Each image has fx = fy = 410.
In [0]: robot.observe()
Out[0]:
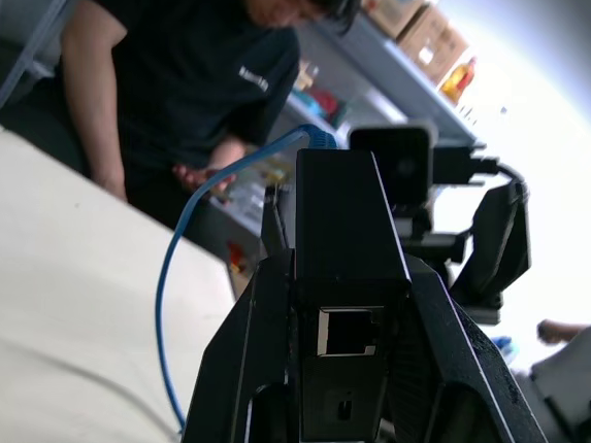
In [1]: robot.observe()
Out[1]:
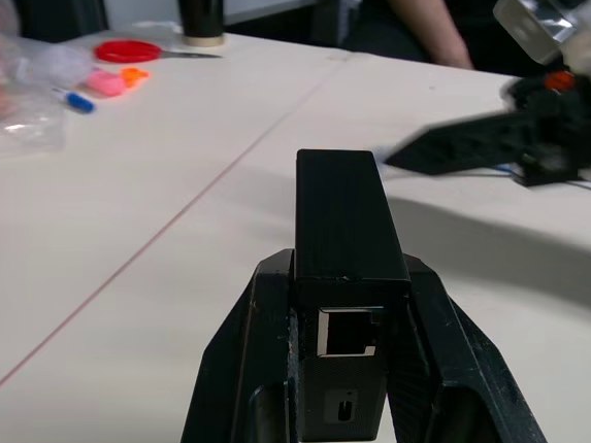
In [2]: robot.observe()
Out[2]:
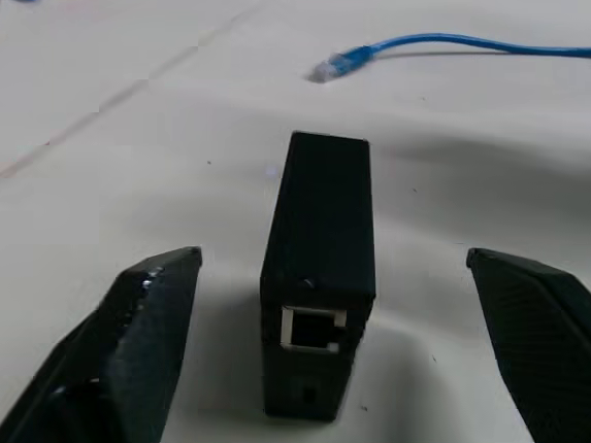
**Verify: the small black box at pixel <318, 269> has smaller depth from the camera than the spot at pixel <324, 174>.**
yes

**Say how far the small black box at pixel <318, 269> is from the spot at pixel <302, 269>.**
Around 0.003 metres, point to point.

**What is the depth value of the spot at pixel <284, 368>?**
Maybe 0.084 metres.

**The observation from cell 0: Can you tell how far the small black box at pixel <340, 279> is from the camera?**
Estimated at 0.071 metres.

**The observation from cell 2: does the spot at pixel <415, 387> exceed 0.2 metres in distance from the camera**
no

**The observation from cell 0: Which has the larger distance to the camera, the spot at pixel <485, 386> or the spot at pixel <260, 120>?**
The farther one is the spot at pixel <260, 120>.

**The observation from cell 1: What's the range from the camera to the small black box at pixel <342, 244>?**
0.076 metres, roughly.

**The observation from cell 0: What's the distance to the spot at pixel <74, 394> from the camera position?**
The spot at pixel <74, 394> sits about 0.263 metres away.

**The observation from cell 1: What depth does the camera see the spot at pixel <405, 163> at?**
It's 0.218 metres away.

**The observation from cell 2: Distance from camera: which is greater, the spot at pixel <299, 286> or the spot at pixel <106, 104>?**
Probably the spot at pixel <106, 104>.

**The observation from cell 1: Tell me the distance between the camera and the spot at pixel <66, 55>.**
The depth is 0.406 metres.

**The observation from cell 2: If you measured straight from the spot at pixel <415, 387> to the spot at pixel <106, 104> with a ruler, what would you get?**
Close to 0.191 metres.

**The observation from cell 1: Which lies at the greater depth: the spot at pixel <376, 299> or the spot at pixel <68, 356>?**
I'd go with the spot at pixel <68, 356>.

